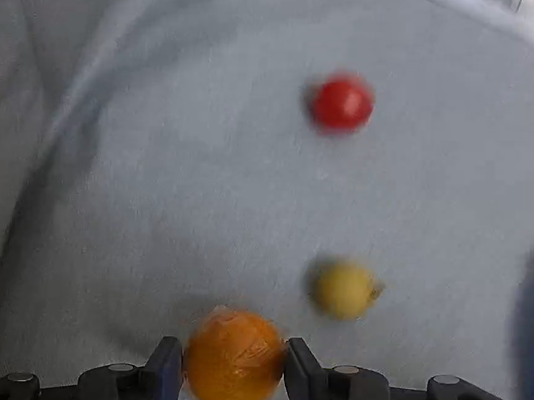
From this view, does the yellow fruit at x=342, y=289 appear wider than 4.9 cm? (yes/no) No.
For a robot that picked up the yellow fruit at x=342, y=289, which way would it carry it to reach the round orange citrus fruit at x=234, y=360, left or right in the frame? Left.
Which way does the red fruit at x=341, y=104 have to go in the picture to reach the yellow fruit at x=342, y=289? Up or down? Down.
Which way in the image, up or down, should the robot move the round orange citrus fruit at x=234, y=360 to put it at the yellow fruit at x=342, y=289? Up.
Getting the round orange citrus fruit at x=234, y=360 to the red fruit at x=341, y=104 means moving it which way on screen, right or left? Right.
